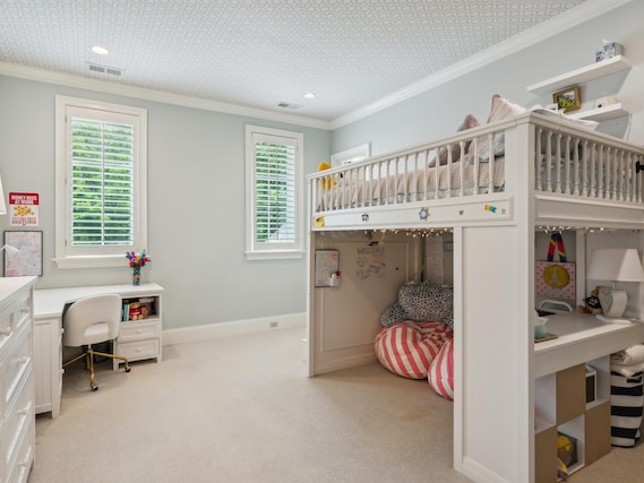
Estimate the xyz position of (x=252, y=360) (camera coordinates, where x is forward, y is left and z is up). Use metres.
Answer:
(3.59, 0.67, -1.15)

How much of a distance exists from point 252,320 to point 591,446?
11.3 feet

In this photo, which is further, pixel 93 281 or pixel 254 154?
pixel 254 154

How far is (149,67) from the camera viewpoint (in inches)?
134

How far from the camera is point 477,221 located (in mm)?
1883

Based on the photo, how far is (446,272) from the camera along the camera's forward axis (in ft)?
12.3

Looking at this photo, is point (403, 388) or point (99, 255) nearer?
point (403, 388)

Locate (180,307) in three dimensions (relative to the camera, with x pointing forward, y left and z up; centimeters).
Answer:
(414, 160, -74)

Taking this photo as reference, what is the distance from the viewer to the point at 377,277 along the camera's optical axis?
145 inches

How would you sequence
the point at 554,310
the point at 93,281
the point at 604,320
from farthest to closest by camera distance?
1. the point at 93,281
2. the point at 554,310
3. the point at 604,320

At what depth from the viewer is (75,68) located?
339 centimetres

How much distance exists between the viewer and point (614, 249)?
2352 millimetres

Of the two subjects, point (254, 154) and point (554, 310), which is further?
point (254, 154)

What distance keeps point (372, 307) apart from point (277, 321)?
161cm

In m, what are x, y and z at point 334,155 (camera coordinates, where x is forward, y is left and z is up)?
(5.19, -0.17, 1.19)

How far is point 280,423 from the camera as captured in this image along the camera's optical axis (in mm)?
2391

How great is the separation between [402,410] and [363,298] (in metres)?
1.19

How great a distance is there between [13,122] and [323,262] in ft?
10.2

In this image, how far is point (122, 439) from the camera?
2.17m

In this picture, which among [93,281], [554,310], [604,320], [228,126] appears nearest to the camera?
[604,320]

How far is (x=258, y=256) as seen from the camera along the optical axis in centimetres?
465

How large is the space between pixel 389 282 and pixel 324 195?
1.20m

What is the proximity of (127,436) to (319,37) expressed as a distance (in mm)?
3121
